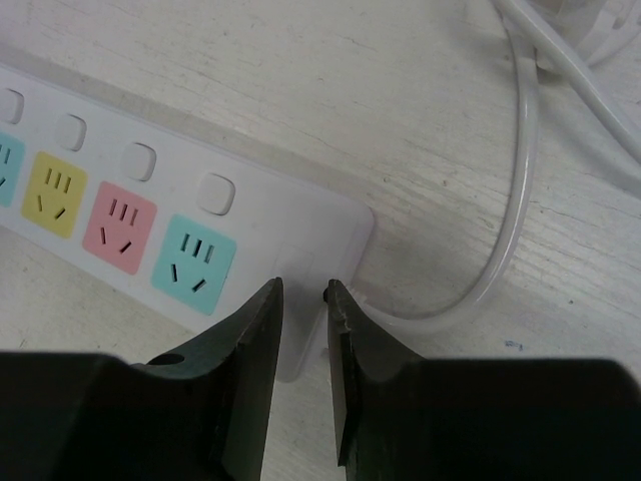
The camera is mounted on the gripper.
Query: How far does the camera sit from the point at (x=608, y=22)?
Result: 12.9 centimeters
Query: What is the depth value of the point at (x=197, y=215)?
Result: 16.5 centimeters
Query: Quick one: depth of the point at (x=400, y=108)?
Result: 17.0 centimeters
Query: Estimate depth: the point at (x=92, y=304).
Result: 21.9 centimeters
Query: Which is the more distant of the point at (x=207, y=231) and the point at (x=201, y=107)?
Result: The point at (x=201, y=107)
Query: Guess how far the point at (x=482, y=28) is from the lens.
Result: 16.0 centimeters
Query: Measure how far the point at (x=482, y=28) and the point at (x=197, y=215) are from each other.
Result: 14.1 centimeters
